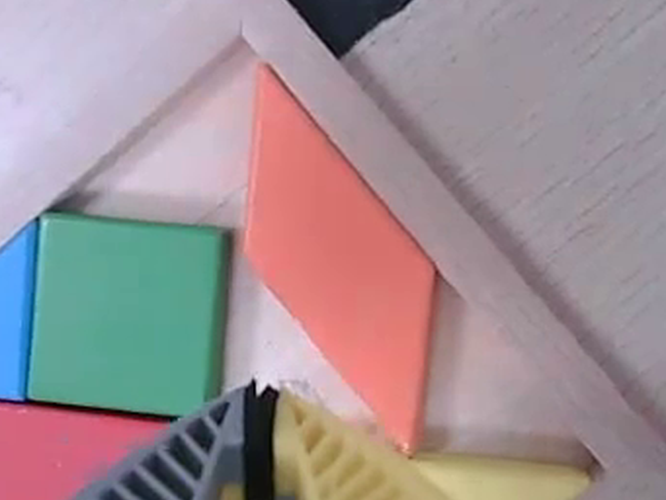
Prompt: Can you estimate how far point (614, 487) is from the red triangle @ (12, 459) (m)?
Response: approx. 0.113 m

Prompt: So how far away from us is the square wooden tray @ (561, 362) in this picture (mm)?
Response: approx. 163 mm

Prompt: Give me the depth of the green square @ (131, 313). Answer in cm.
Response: approx. 16.4 cm

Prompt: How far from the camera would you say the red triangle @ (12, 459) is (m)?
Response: approx. 0.167 m

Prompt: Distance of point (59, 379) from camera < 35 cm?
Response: yes

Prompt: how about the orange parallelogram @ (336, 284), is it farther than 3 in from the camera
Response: yes

